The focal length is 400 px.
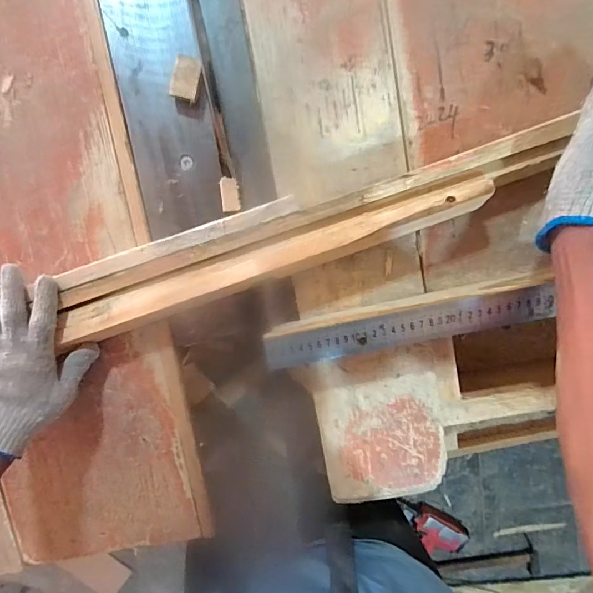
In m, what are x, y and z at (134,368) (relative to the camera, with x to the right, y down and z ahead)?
(-0.199, 0.088, 0.463)

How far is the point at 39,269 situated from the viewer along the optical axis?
17.63 inches

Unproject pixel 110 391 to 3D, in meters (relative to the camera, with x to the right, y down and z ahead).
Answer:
(-0.228, 0.117, 0.458)

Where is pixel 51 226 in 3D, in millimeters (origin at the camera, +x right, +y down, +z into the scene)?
(-290, -81, 450)

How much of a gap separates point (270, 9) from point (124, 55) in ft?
0.550

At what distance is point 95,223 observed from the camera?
0.452 m

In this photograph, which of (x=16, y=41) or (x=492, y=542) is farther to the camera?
(x=492, y=542)

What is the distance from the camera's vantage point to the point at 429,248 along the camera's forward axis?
0.481 meters

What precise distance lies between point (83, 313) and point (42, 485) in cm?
24.5

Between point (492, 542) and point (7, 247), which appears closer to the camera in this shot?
point (7, 247)

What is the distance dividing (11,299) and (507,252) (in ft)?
1.804

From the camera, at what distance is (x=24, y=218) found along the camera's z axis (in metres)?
0.446

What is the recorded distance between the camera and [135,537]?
46.6 cm

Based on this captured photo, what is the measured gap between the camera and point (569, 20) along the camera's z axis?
472mm

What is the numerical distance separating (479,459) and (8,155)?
1447 mm

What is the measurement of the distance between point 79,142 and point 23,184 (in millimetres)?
84

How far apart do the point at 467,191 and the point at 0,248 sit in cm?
52.2

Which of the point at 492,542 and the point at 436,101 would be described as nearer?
the point at 436,101

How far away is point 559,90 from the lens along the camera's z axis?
47.6cm

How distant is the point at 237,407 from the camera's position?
4.105 ft

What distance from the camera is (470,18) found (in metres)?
0.466
